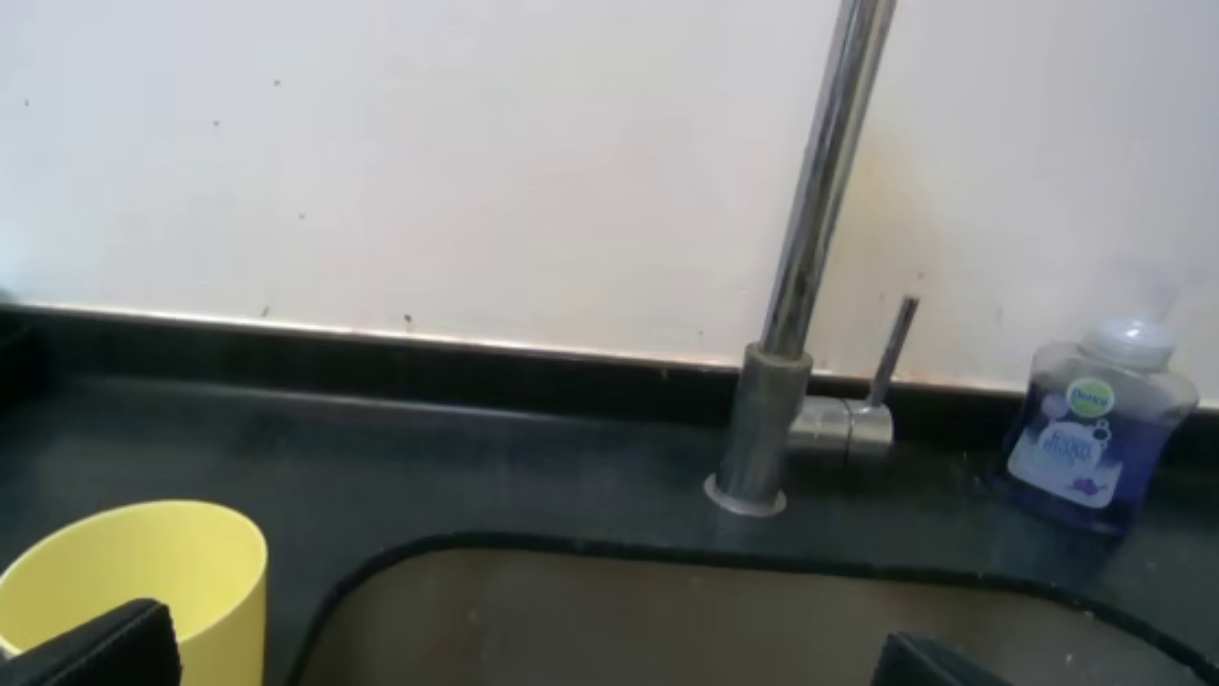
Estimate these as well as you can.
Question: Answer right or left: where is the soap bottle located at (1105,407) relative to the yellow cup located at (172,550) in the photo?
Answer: right

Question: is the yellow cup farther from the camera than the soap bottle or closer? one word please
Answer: closer

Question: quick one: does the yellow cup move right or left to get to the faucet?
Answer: right

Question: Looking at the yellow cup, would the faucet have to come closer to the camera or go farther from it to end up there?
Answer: closer

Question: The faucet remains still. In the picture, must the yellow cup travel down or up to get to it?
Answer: up

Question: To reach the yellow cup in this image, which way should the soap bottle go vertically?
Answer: down

